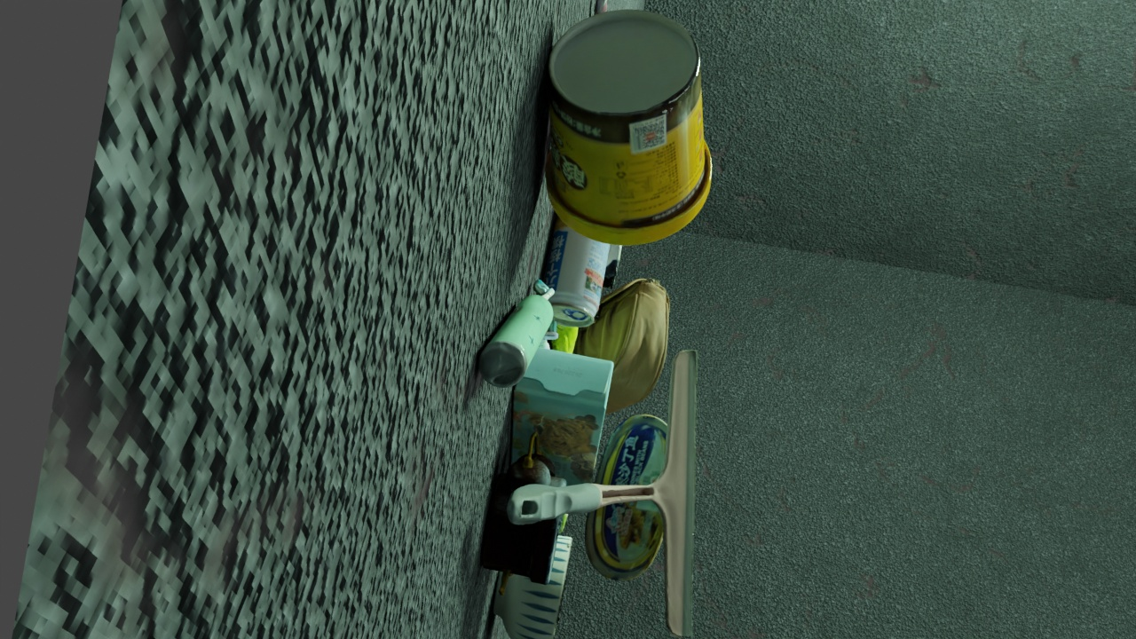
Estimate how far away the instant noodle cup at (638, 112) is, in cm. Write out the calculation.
Edges: (627, 10), (627, 244)
True size across the view ~ 15.6 cm
Apparent size = 244 - 10 = 234 px
Focal length ~ 810 px
Distance = focal length * true size / apparent size = 810 * 15.6 / 234 = 54.0 cm
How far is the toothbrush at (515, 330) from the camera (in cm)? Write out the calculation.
Edges: (553, 289), (487, 382)
True size across the view ~ 7.5 cm
Apparent size = sqrt((553 - 487)**2 + (382 - 289)**2) = 114 px
Distance = focal length * true size / apparent size = 810 * 7.5 / 114 = 53.3 cm
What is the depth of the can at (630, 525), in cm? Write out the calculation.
Edges: (629, 417), (621, 580)
True size across the view ~ 14.7 cm
Apparent size = sqrt((629 - 621)**2 + (580 - 417)**2) = 163 px
Distance = focal length * true size / apparent size = 810 * 14.7 / 163 = 73.0 cm
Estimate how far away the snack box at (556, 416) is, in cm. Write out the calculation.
Edges: (589, 358), (567, 484)
True size across the view ~ 11.1 cm
Apparent size = sqrt((589 - 567)**2 + (484 - 358)**2) = 128 px
Distance = focal length * true size / apparent size = 810 * 11.1 / 128 = 70.2 cm
